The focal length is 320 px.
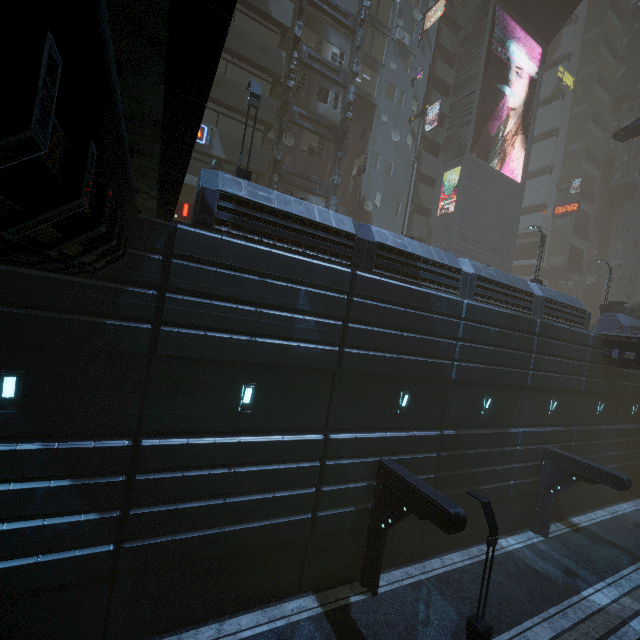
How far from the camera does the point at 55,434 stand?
7977 millimetres

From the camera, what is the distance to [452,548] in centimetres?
1550

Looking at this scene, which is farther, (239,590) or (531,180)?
(531,180)

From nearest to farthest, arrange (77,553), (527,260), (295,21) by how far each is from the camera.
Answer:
1. (77,553)
2. (295,21)
3. (527,260)

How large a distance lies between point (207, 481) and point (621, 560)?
22.2 metres

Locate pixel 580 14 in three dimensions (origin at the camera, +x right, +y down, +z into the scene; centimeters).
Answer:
(4142, -4857, 5088)

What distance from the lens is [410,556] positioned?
46.5 feet

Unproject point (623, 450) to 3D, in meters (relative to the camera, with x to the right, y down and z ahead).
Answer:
(22.72, 9.77, 23.95)

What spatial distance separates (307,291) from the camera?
35.0 feet

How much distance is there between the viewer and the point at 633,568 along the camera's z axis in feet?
53.9

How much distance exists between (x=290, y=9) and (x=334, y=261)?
60.4 ft

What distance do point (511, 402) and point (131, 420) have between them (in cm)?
1734

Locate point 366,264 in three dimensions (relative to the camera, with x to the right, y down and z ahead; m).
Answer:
(1.77, -2.12, 12.20)

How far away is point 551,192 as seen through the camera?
50812 mm

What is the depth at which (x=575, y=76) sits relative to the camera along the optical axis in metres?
51.5

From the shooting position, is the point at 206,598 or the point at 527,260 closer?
the point at 206,598

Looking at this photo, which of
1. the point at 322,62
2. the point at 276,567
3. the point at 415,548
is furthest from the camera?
the point at 322,62

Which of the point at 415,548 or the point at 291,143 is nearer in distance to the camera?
the point at 415,548

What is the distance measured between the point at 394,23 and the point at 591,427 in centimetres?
3369

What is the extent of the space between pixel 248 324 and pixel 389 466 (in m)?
7.58

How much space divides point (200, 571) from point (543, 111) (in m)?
71.8

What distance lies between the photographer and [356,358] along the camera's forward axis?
1178cm

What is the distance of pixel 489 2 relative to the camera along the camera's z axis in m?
29.5
